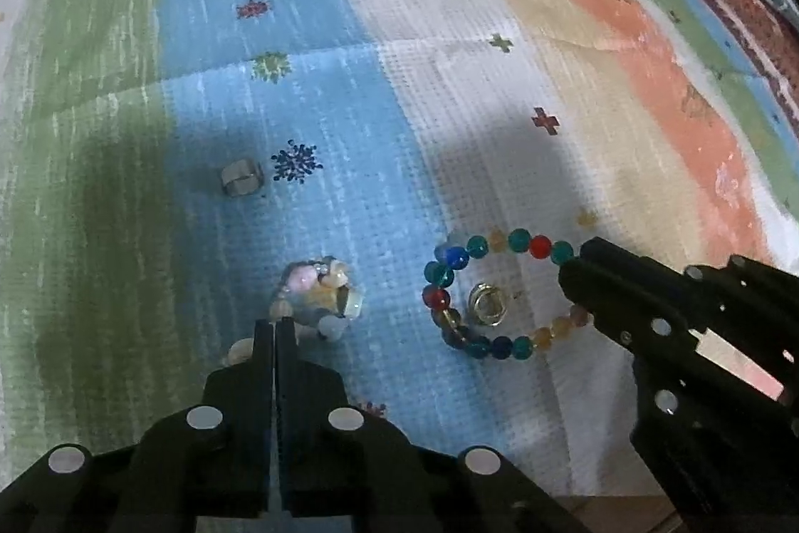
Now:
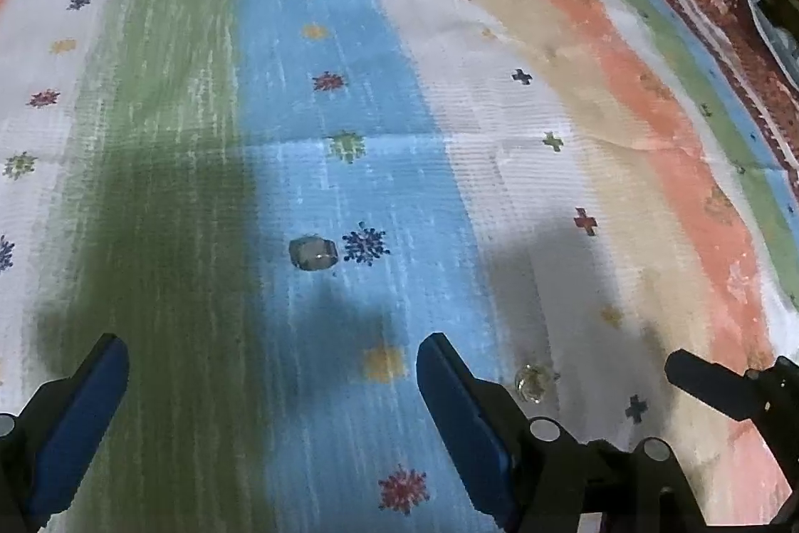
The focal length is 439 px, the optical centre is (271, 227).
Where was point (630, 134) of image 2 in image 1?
[590, 35]
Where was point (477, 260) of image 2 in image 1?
[422, 166]
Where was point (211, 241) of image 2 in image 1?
[134, 177]
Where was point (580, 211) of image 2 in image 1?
[538, 111]
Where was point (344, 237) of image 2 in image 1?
[273, 157]
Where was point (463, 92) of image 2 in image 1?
[398, 2]
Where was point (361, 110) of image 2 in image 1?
[287, 30]
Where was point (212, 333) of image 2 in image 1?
[138, 270]
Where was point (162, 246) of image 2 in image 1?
[86, 190]
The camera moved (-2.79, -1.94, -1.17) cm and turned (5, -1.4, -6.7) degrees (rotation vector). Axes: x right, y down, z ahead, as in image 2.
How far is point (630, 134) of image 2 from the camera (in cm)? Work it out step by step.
Same point in image 1: (590, 35)
Lens distortion: too large to triangulate
Depth by eye ~ 25.3 cm
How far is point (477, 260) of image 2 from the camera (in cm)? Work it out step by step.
Same point in image 1: (422, 166)
Lens distortion: too large to triangulate
Depth by eye ~ 20.5 cm
